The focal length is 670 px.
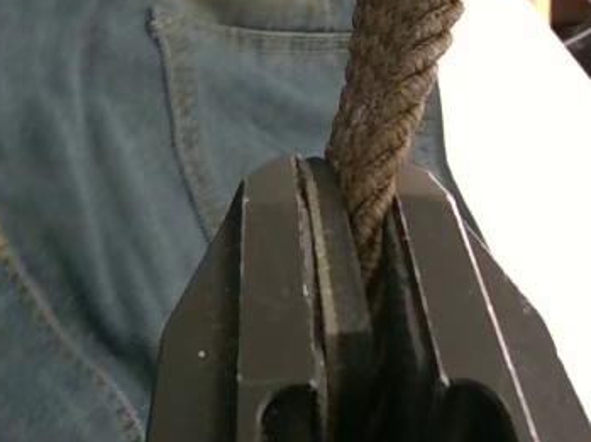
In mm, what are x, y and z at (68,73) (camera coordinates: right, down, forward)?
(-76, -50, 221)

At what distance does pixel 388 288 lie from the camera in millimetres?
70

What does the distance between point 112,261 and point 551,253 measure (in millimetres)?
303

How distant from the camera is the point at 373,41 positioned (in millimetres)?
78

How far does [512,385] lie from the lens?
0.060m

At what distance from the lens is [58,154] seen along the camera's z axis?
20.7cm

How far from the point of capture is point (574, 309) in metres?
0.404

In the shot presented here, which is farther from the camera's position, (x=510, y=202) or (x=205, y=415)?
(x=510, y=202)

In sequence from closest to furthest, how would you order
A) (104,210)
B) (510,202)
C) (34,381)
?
(34,381), (104,210), (510,202)

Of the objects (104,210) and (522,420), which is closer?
(522,420)

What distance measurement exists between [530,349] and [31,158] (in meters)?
0.174

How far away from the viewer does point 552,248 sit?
0.423 metres

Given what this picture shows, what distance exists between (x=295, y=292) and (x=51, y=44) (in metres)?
0.187

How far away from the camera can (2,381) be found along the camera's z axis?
167 millimetres

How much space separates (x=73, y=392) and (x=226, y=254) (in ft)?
0.407

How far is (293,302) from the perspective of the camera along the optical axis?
0.209 feet

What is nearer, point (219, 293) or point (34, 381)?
point (219, 293)

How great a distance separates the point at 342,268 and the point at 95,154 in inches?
6.57

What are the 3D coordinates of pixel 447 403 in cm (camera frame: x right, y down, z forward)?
(1.3, 1.6, 6.0)

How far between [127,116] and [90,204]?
0.137 feet

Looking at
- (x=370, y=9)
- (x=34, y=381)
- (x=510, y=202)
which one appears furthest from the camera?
(x=510, y=202)

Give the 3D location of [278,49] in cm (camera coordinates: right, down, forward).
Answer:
(-0.8, -7.9, 30.2)

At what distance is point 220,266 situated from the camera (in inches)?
2.74
